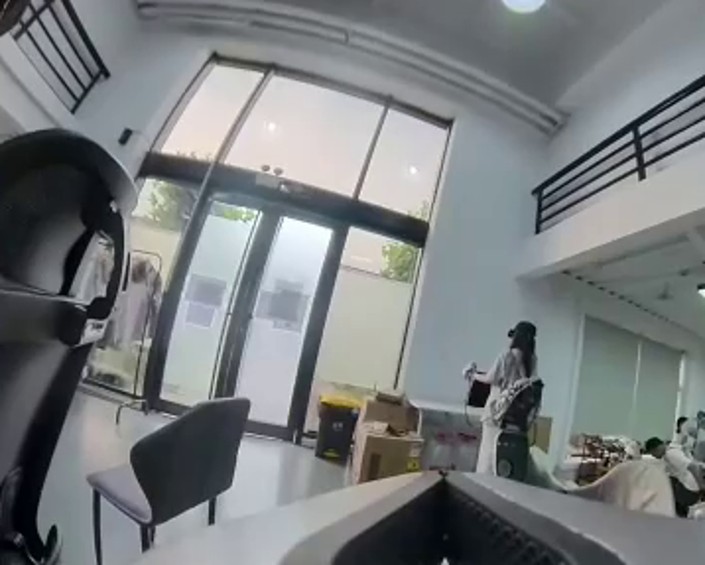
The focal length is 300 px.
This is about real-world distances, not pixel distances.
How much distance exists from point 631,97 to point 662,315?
3585 millimetres

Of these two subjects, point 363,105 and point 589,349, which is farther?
point 363,105

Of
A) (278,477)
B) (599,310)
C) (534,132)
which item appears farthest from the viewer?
(534,132)

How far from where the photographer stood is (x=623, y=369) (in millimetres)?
3128

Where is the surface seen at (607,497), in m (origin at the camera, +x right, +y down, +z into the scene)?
(0.972, 0.859, 0.708)

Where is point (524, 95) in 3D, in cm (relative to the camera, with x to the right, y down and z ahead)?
(207.0, -258.2, 324.4)

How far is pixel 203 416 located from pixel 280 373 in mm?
2352

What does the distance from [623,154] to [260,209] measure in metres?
3.843

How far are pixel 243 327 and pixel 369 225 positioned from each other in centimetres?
173.4

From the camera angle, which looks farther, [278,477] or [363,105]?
[363,105]

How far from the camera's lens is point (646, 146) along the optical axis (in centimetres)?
178.4

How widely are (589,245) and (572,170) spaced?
1.282 metres

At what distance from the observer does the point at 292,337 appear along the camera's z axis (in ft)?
10.313

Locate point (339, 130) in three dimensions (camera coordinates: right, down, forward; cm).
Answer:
(-22.6, -192.5, 377.1)

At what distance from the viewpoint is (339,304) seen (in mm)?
3266

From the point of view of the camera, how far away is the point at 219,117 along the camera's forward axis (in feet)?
12.026

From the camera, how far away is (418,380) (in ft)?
9.532

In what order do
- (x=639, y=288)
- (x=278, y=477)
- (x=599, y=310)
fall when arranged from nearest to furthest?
(x=278, y=477), (x=639, y=288), (x=599, y=310)

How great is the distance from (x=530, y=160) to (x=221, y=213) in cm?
397.7

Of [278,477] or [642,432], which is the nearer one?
[278,477]

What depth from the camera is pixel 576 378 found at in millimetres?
2964

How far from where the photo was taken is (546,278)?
127.60 inches

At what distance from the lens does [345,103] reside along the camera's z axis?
3.889m
